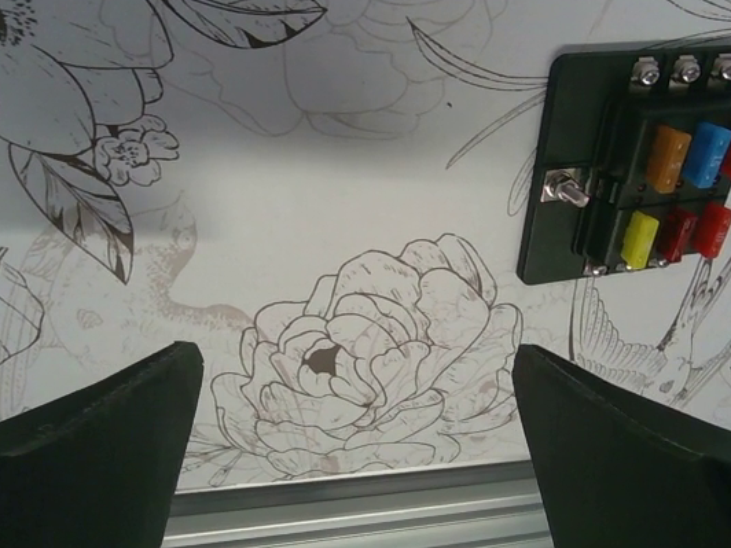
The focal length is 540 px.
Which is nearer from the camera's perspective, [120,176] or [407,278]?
[120,176]

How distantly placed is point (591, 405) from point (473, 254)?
0.113 m

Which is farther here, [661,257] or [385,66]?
[661,257]

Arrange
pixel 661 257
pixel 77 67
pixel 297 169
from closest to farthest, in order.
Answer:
pixel 77 67 < pixel 297 169 < pixel 661 257

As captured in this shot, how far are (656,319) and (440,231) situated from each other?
0.412 ft

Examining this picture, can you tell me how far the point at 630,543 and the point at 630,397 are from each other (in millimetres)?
26

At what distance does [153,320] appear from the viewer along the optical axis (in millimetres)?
190

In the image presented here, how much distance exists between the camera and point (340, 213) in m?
0.185

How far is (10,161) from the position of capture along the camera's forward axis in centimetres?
15.3

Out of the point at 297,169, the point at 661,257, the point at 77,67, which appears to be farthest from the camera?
the point at 661,257

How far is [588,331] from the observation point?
0.243 meters

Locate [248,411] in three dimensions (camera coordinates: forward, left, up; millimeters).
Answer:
(222, 49, -57)

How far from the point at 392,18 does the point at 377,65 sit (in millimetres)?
13

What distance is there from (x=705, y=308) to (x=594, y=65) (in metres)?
0.145

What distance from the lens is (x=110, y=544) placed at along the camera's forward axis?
9.6 cm

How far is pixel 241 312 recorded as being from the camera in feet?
0.645

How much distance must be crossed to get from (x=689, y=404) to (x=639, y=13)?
21.5 cm

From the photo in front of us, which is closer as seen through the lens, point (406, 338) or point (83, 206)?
point (83, 206)

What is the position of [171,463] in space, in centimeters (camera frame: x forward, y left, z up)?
(12.6, 4.6, -4.5)

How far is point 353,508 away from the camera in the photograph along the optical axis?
27.2 centimetres

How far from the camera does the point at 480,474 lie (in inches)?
11.18

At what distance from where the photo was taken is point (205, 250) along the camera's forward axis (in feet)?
0.593

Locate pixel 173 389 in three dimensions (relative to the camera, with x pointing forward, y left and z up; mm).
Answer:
(128, 46, -28)
